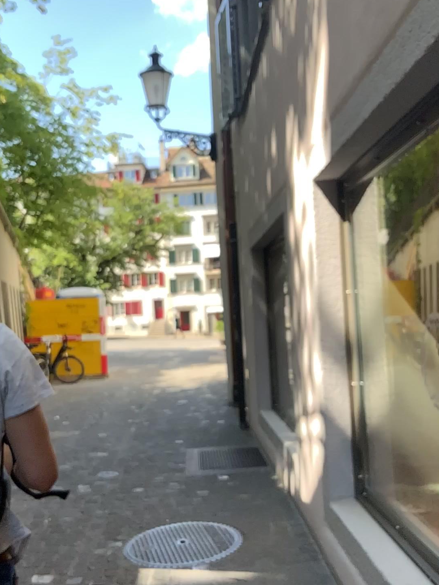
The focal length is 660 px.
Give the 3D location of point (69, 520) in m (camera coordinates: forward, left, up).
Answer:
(4.58, 1.06, -1.61)

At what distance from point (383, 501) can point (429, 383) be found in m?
0.97

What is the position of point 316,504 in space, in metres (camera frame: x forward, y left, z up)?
(3.88, -0.57, -1.26)

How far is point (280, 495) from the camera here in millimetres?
4915

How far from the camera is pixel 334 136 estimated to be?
2.85 metres

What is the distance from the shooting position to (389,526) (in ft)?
9.32

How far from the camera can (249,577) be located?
338cm

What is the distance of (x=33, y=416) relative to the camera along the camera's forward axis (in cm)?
138

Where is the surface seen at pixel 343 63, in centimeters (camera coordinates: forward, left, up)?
(266, -49, 91)

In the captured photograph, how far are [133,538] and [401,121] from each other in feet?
9.78

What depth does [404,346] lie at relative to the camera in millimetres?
2533

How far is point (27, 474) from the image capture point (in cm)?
135

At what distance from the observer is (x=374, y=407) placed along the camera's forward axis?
327 centimetres

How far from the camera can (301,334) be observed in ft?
12.8

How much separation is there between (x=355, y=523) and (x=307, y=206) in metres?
1.66
